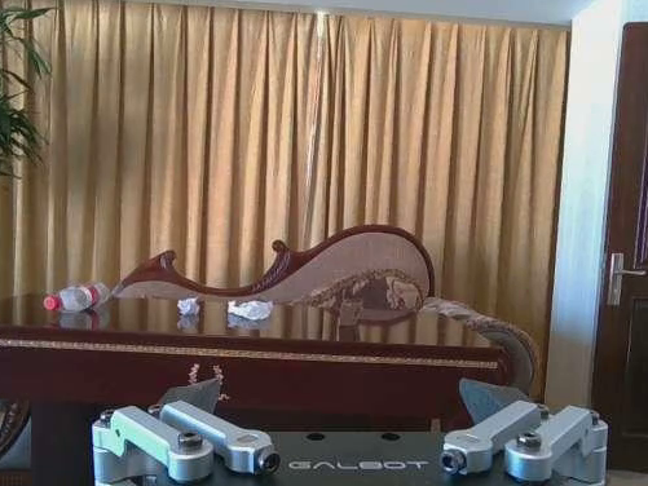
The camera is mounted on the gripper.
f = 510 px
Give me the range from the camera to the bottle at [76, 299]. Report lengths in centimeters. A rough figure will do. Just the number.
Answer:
113
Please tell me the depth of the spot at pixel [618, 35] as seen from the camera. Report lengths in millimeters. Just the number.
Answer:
2358
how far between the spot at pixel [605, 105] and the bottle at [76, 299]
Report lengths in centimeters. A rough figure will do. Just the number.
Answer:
242
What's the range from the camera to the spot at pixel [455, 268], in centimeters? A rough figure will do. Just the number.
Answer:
323
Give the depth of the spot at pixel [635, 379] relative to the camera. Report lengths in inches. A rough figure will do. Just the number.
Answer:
90
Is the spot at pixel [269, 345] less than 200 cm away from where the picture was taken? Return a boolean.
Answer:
True
